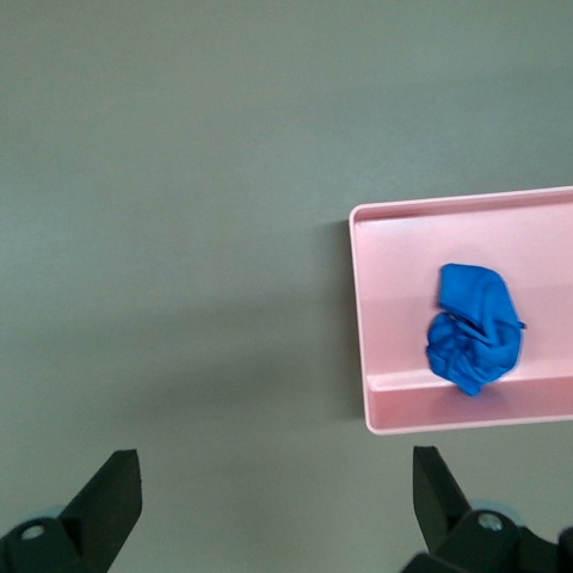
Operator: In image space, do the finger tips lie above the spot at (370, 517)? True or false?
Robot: True.
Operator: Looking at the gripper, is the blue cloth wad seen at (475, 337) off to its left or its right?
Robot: Right, no doubt.
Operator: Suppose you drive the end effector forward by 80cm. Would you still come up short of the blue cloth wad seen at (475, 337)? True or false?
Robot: False.
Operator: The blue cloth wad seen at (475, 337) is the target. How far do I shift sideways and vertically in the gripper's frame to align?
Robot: Move the gripper 20.1cm to the right and 3.5cm down.
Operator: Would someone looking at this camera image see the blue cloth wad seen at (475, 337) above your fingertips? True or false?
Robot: True.
